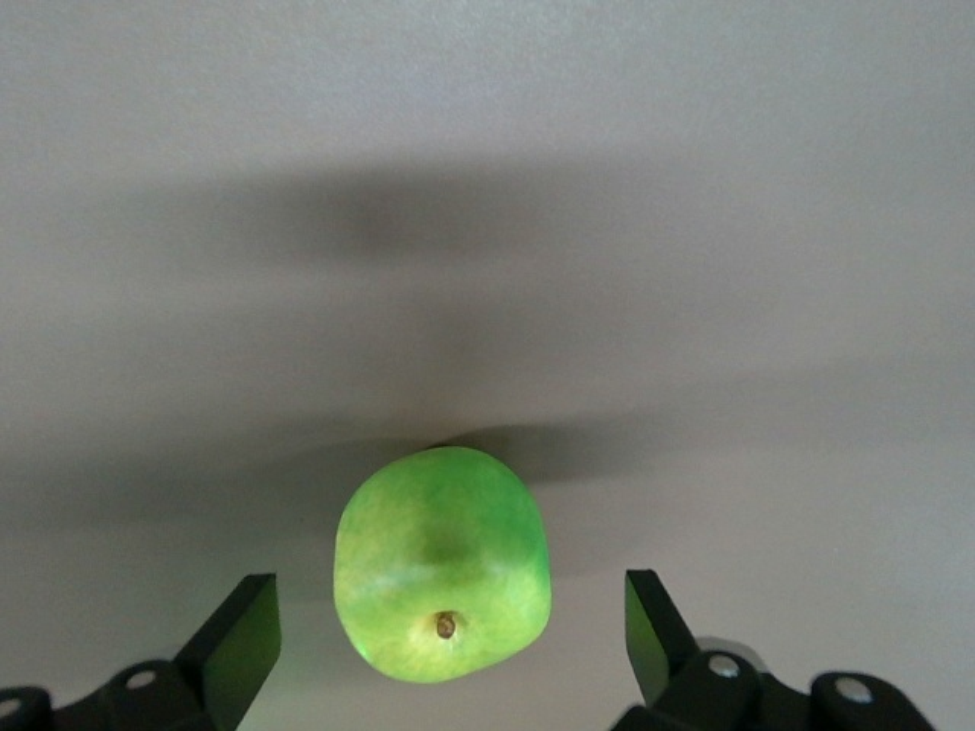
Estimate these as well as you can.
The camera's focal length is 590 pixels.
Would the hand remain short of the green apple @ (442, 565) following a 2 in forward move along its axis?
No

